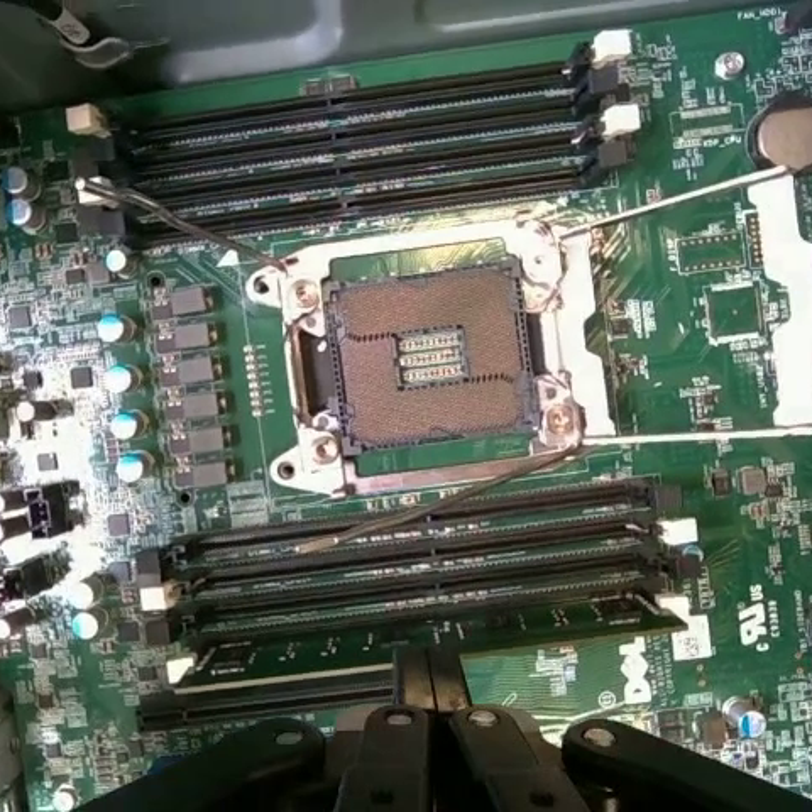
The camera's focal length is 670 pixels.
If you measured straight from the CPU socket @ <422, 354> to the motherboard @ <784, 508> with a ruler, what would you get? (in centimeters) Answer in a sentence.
The CPU socket @ <422, 354> and the motherboard @ <784, 508> sit about 11.9 centimeters from each other.
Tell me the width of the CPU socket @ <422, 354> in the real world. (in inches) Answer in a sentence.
The real width of the CPU socket @ <422, 354> is roughly 2.3 inches.
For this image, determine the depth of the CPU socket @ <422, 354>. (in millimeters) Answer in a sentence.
From the viewpoint of this photo, the CPU socket @ <422, 354> is 201 millimeters away.
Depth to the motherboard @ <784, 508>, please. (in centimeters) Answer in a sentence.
The motherboard @ <784, 508> has a depth from the camera of 20.0 centimeters.
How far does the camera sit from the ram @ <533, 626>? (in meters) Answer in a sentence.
The z-distance from the camera to the ram @ <533, 626> is 0.185 meters.
